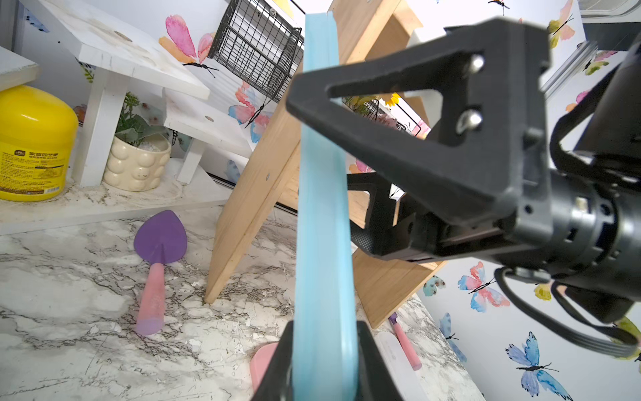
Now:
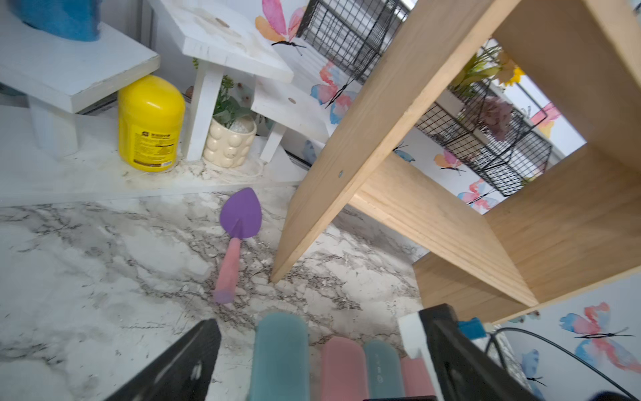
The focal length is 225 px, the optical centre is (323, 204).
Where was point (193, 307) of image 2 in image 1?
[108, 349]
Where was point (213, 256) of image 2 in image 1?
[130, 288]
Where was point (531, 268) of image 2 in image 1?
hidden
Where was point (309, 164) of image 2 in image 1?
[234, 183]
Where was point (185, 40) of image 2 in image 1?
[82, 47]
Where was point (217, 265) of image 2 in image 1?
[136, 297]
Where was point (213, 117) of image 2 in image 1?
[116, 135]
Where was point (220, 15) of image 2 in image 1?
[120, 29]
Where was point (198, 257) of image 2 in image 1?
[109, 292]
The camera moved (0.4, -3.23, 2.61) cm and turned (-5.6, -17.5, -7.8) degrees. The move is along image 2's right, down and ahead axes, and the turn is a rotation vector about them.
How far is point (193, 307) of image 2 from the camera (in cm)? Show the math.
Same point in image 1: (108, 349)
Lens distortion: small, but non-square pixels can throw off triangulation
Depth by eye ≈ 28.8 cm
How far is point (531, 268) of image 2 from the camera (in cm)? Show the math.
Same point in image 1: hidden, so can't triangulate
Depth by eye ≈ 39.3 cm
